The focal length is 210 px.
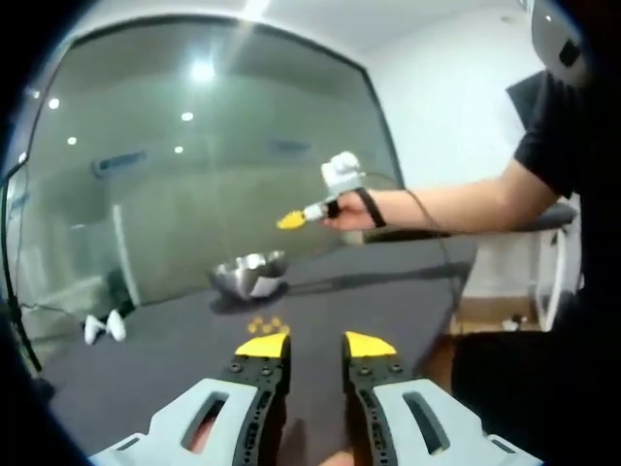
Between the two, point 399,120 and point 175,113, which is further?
point 399,120

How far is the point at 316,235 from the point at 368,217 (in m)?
0.64

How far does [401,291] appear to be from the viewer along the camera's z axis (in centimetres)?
33.4

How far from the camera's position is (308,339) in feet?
0.84

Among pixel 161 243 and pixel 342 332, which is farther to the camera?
pixel 161 243

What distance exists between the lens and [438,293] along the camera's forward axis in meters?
0.29

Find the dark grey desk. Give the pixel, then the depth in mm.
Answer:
[369,296], 352 mm

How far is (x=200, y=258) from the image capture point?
676mm

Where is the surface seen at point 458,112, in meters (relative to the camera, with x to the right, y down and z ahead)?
(1.045, -0.916, 1.037)

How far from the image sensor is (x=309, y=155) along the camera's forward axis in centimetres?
101.6

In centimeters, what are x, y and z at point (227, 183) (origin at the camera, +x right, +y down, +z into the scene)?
(-35.7, -21.3, 75.0)

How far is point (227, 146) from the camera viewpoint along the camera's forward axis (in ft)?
2.44

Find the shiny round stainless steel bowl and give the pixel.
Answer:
[247,275]

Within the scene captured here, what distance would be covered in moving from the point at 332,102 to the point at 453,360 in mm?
1434

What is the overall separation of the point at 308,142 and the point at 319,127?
150 mm

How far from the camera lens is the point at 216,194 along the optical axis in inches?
28.45

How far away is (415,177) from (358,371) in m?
1.70

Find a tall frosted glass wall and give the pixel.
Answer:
(194,165)

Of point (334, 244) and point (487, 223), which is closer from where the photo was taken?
point (487, 223)

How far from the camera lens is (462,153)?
1.13m
